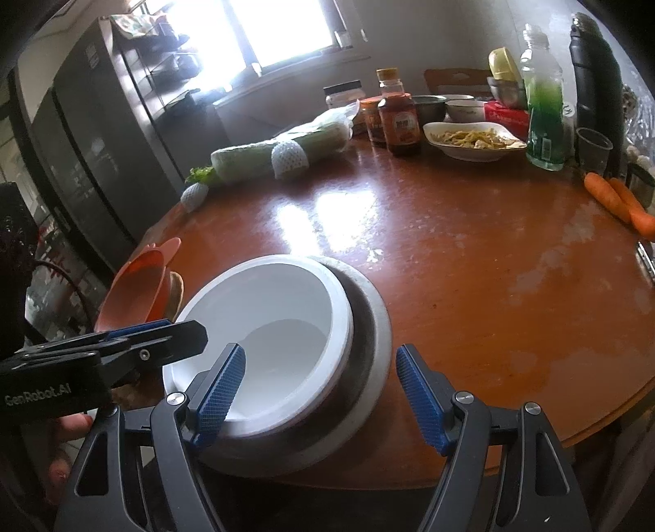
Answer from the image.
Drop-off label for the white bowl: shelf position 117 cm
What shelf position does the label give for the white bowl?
The label gives a shelf position of 117 cm.

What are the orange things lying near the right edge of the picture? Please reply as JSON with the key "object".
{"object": "carrots"}

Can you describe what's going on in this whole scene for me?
A black gripper with blue ribbed pads is reaching toward a white bowl and a metal bowl at the edge of a shiny reddish-brown table. Farther back on the table are a long leafy vegetable, bottles, jars, a dish of food and some carrots. Bright light comes in through a window, and a dark cabinet-like appliance stands on the left.

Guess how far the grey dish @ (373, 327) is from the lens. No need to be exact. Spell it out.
five inches

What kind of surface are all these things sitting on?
A glossy reddish-brown table

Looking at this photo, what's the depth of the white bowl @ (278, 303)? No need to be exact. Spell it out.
seven inches

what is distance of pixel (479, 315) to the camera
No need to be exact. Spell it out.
six inches

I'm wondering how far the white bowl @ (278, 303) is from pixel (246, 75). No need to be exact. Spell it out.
sixty-one inches

